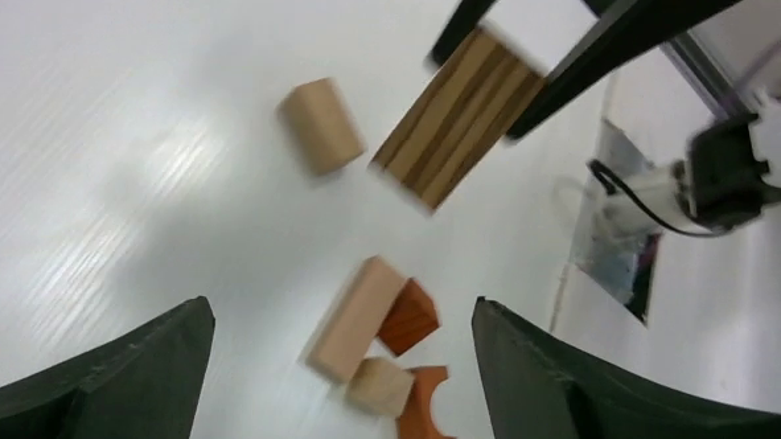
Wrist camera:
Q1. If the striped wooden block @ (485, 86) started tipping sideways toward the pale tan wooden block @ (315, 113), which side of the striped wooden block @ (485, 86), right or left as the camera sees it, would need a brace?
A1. left

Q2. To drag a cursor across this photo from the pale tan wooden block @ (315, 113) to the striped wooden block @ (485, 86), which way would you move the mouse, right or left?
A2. right

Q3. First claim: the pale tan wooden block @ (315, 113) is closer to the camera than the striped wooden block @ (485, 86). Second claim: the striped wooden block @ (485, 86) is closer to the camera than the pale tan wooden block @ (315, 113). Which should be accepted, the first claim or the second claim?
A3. the second claim

